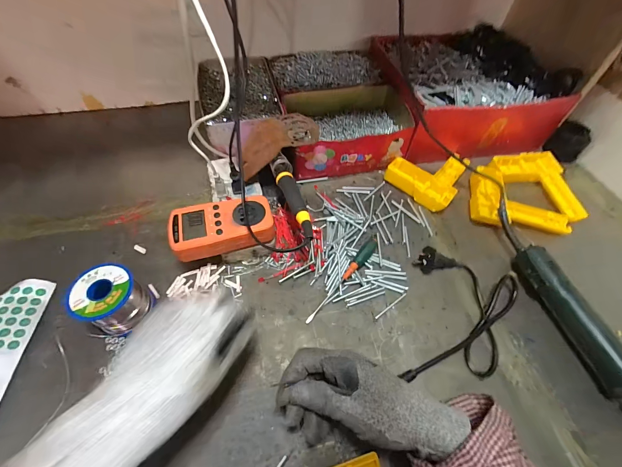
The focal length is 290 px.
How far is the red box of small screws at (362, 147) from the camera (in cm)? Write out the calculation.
Edge pixels: (284, 108), (408, 108)
True span across the line of sight ~ 22.7 cm
Span in pixels = 408 - 284 = 124 px
Distance = focal length * true span / span in pixels = 290 * 22.7 / 124 = 53.1 cm
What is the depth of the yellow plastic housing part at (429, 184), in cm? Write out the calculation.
Edge pixels: (384, 171), (464, 171)
True span across the line of sight ~ 14.2 cm
Span in pixels = 464 - 384 = 80 px
Distance = focal length * true span / span in pixels = 290 * 14.2 / 80 = 51.5 cm
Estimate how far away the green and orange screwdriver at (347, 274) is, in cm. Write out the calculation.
Edge pixels: (373, 237), (309, 323)
True span across the line of sight ~ 14.4 cm
Span in pixels = sqrt((373 - 309)**2 + (323 - 237)**2) = 107 px
Distance = focal length * true span / span in pixels = 290 * 14.4 / 107 = 39.0 cm
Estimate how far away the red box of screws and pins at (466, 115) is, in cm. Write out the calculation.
Edge pixels: (382, 74), (582, 74)
True span across the line of sight ~ 39.8 cm
Span in pixels = 582 - 382 = 200 px
Distance = focal length * true span / span in pixels = 290 * 39.8 / 200 = 57.7 cm
